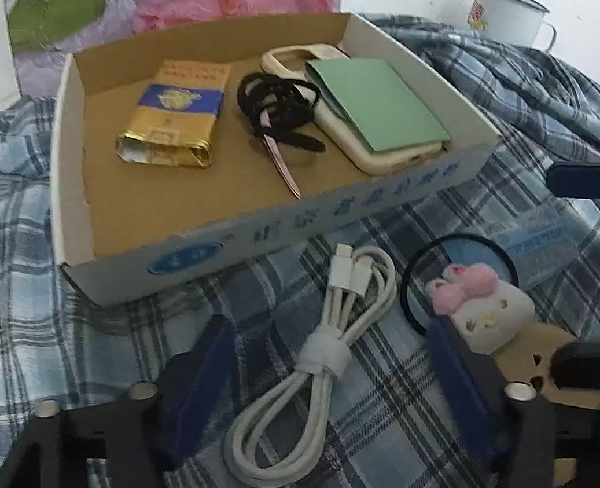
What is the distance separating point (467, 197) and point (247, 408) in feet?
0.58

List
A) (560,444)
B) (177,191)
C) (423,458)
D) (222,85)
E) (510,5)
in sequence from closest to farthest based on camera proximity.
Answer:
(560,444) < (423,458) < (177,191) < (222,85) < (510,5)

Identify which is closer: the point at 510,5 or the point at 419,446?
the point at 419,446

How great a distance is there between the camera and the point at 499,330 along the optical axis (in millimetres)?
121

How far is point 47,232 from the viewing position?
161 millimetres

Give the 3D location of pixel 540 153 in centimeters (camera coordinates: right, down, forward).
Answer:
(19.1, -7.2, 23.1)

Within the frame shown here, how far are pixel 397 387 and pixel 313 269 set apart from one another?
0.07 meters

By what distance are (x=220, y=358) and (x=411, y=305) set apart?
9.6 centimetres

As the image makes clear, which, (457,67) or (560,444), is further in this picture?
(457,67)

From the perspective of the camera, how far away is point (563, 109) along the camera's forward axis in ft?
0.81

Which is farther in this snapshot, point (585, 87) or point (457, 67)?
point (585, 87)

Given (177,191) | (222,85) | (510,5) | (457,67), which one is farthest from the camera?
(510,5)

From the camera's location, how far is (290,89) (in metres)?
0.21

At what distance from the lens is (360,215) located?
17.4cm

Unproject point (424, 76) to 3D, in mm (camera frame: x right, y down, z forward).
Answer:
(87, -119, 223)

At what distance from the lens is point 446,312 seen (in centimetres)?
13.3

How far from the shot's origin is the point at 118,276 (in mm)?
123

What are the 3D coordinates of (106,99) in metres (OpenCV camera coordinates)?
(-0.141, -0.100, 0.212)

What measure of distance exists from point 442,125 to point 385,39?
0.288ft

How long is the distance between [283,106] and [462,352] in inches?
6.86

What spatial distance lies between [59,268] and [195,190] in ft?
0.29

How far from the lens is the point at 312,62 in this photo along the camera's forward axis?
224 millimetres

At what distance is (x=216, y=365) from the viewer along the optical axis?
9.7 cm
